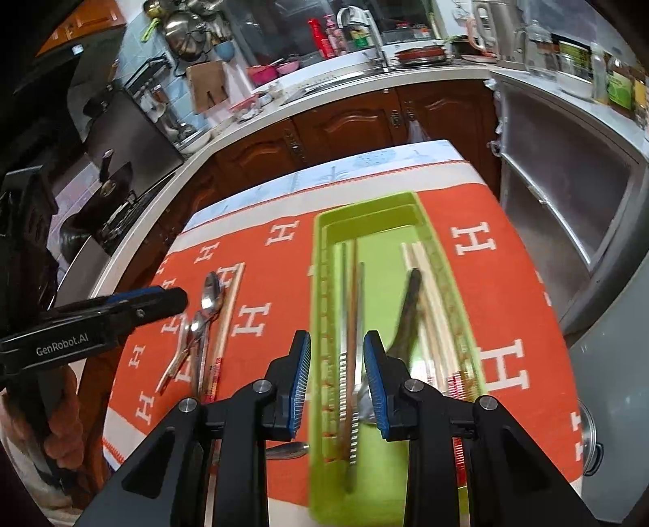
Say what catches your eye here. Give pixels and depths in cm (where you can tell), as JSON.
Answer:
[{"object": "spoon bowl", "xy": [288, 450], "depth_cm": 17.5}, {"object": "dark-handled spoon", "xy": [410, 312], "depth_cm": 20.8}, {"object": "steel appliance", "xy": [568, 195]}, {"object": "green utensil tray", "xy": [325, 308], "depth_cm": 22.8}]

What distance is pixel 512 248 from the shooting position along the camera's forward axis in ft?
0.727

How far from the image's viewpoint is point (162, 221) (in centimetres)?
58.7

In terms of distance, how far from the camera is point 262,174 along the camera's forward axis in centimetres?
90.4

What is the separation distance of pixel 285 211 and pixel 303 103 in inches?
21.26

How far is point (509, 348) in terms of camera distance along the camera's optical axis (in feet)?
0.550

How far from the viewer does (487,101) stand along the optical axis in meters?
0.584

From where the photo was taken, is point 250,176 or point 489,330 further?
point 250,176

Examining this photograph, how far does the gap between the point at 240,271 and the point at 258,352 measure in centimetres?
14.2

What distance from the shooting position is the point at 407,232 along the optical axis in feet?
0.930

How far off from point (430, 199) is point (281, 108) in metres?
0.706

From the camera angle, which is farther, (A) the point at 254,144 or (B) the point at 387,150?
(A) the point at 254,144

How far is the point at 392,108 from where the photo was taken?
2.231ft

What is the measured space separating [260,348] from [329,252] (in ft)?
0.441

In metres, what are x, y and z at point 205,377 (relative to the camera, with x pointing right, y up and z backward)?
(-0.156, -0.120, -0.253)

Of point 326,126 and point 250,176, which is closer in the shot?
point 326,126

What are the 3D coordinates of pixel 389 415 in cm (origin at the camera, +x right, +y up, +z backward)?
(1.8, -4.4, -7.0)

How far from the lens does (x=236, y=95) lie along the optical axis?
0.968 m
